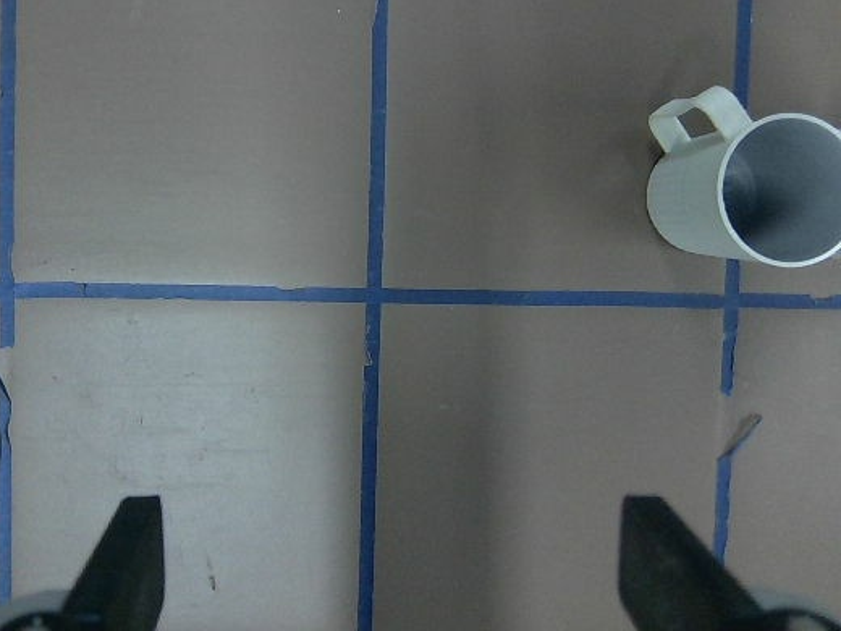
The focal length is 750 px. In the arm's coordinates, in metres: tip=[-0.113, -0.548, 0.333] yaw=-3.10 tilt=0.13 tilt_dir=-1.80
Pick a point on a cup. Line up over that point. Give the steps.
Cup: pixel (738, 186)
Going straight down, the gripper lands at: (333, 339)
Error right in the image ≈ 0.271 m
Error up in the image ≈ 0.097 m
Image right, in the arm's axes = (cos(yaw), sin(yaw)) = (cos(-3.10), sin(-3.10)) = (-0.999, -0.042)
Image up, in the arm's axes = (-sin(yaw), cos(yaw)) = (0.042, -0.999)
Move = error right × image right + error up × image up = 0.271 × (-0.999, -0.042) + 0.097 × (0.042, -0.999) = (-0.267, -0.108) m
Goal = tip + move = (-0.113, -0.548) + (-0.267, -0.108) = (-0.380, -0.656) m
Distance to move = √((-0.267)² + (-0.108)²) = 0.288 m
Already lined up (within 0.02 m)? 0.288 ≥ 0.02, so no
